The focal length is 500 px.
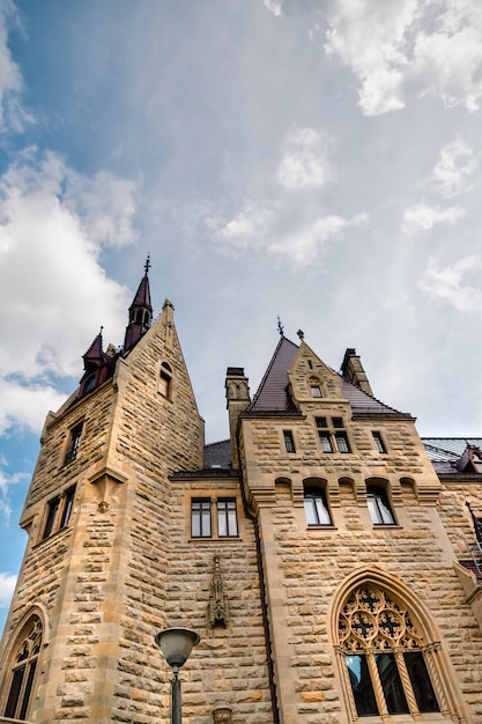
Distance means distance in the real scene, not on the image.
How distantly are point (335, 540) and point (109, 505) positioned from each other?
6216 mm

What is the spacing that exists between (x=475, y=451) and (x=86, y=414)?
13988mm

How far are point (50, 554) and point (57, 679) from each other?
351 cm

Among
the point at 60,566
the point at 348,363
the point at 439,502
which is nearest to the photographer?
the point at 60,566

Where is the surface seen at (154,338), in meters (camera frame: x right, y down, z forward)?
(-3.47, -0.95, 20.14)

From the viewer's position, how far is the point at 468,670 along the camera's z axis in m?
11.6

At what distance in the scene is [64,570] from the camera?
484 inches

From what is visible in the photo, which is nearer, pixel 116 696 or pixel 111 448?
pixel 116 696

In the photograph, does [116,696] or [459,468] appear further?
[459,468]

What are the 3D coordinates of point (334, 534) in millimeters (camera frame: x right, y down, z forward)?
(2576, 4755, 13844)

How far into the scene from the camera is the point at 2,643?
12.8 m

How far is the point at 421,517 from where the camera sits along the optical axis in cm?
1455

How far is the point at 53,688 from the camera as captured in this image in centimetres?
1024

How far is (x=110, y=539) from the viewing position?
12.9 metres

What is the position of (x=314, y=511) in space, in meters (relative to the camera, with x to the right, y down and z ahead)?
(2.14, 4.32, 14.53)

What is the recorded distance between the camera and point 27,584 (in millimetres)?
13430

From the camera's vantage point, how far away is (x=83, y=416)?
1675 centimetres

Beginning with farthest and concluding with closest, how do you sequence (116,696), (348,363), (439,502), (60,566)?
(348,363)
(439,502)
(60,566)
(116,696)

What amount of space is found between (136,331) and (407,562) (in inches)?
655

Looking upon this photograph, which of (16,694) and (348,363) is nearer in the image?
(16,694)

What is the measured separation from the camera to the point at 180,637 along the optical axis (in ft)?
23.5

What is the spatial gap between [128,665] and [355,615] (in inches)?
220

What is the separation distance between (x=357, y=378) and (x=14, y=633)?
48.4ft
